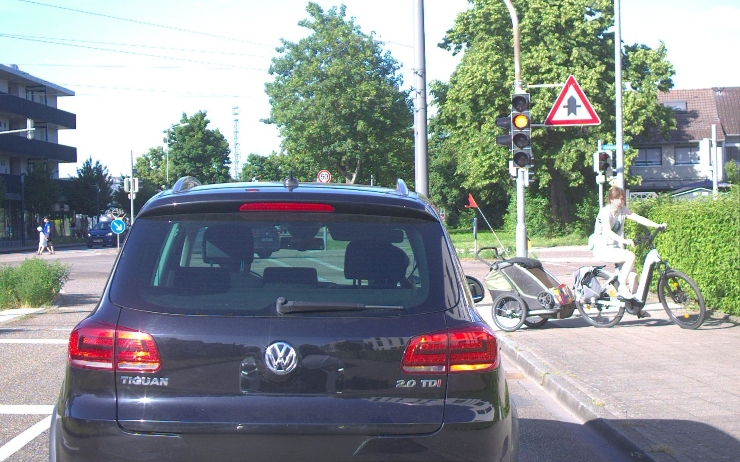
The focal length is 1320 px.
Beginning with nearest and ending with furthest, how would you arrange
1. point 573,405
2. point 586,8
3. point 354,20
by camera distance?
point 573,405
point 586,8
point 354,20

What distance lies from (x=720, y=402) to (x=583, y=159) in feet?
130

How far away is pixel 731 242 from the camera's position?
17.4 metres

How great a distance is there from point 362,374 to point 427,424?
0.99 ft

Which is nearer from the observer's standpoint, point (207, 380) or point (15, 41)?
point (207, 380)

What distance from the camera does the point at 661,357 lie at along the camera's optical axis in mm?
13058

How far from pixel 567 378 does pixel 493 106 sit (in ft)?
125

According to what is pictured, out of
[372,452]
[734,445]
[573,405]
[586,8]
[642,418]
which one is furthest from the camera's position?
[586,8]

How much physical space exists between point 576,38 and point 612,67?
2144mm

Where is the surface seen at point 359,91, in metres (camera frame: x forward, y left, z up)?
(69.56, 0.46, 7.04)

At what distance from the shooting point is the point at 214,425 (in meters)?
4.69

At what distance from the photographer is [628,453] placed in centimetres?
867

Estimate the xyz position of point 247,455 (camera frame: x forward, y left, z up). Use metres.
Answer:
(4.73, 0.43, -0.82)

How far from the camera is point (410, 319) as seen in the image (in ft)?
15.9

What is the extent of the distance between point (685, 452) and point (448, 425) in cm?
364

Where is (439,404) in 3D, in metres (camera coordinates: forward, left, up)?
(4.74, -0.26, -0.63)

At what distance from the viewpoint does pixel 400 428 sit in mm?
4698

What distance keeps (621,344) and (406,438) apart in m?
10.1

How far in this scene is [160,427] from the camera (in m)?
4.67

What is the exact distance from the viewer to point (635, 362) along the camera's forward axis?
506 inches

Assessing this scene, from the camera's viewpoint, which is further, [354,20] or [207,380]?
[354,20]

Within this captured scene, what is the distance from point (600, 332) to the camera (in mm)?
16126

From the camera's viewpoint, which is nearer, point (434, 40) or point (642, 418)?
point (642, 418)
